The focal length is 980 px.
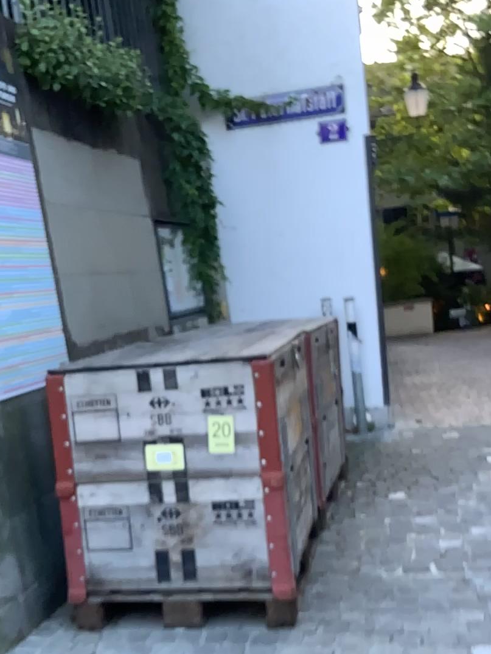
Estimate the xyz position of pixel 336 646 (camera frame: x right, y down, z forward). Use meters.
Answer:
(0.30, 1.04, 3.14)

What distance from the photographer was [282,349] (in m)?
3.54

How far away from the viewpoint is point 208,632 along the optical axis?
11.0 ft

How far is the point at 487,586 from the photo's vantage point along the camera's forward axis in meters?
3.60

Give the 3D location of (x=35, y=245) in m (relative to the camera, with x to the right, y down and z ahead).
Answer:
(-0.86, -0.34, 4.01)

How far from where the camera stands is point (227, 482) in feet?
10.9

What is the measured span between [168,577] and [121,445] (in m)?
0.50

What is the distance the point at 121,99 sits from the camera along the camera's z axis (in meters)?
5.07

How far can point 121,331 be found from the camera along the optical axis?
4882 mm

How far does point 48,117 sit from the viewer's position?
4663mm

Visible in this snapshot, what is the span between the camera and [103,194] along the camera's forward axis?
4.95 meters

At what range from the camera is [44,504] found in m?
3.56

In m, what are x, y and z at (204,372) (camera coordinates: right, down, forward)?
(-0.14, 0.16, 3.35)
